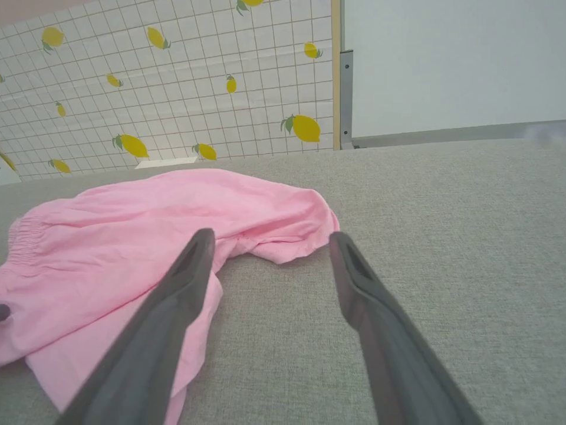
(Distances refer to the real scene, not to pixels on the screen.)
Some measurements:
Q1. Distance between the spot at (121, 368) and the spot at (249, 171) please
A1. 34.5 cm

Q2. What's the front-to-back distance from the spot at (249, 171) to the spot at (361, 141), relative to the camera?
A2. 71.6 cm

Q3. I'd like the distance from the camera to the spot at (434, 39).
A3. 88.4 cm

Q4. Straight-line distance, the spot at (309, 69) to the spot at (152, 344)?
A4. 85.0 cm

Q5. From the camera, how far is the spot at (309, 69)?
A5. 79.6 cm

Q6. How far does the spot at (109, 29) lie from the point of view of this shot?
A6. 75.7 cm

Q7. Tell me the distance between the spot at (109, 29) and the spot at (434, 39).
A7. 94.1 cm

